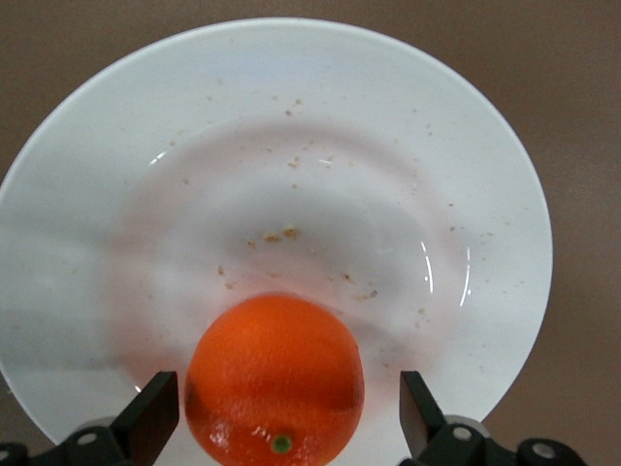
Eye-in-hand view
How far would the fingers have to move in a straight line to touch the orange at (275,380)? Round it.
3 centimeters away.

